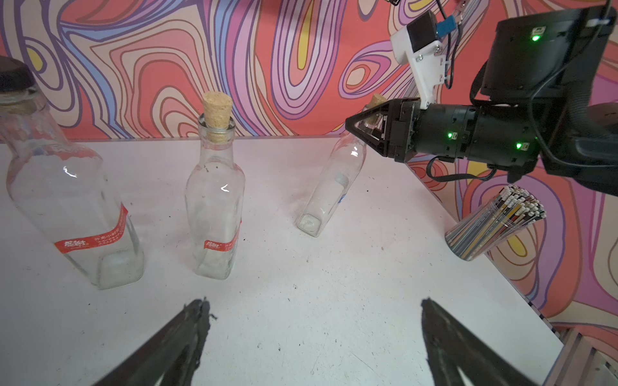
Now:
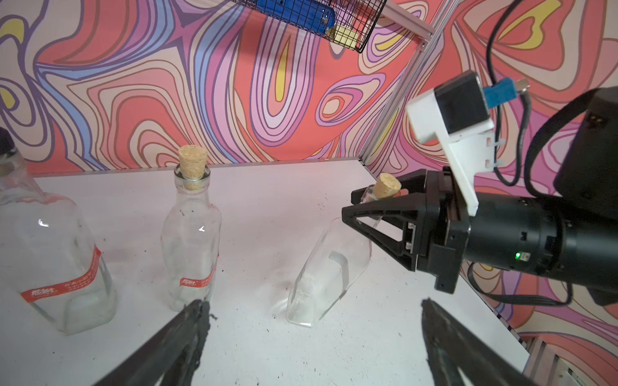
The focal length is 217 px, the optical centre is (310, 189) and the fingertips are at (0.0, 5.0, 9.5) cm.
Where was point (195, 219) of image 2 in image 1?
[219, 176]
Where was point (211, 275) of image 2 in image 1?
[234, 240]
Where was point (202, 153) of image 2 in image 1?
[227, 101]
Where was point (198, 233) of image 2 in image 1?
[222, 193]
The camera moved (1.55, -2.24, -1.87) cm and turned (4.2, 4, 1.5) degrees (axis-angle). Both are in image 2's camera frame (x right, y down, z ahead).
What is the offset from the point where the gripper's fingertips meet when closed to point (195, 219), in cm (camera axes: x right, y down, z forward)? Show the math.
Same point in image 1: (219, 176)
Lens distortion: small, but non-square pixels can throw off triangulation
Depth by eye ~ 22.2 cm
Right of the camera ~ -11.8 cm
Down from the camera ~ 2.9 cm
From the fingertips = (right, down, depth) - fingertips = (-11.8, 2.9, 22.2) - (0.0, 5.0, 9.5) = (-11.8, -2.1, 12.7) cm
Between the fingers? no
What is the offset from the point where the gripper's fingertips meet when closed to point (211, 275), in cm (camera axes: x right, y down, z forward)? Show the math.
Same point in image 1: (234, 240)
Lens distortion: small, but non-square pixels can throw off triangulation
Depth by eye ~ 29.1 cm
Right of the camera ~ -13.3 cm
Down from the camera ~ 10.8 cm
From the fingertips = (right, down, depth) - fingertips = (-13.3, 10.8, 29.1) - (0.0, 5.0, 9.5) = (-13.3, 5.8, 19.6) cm
Between the fingers? no
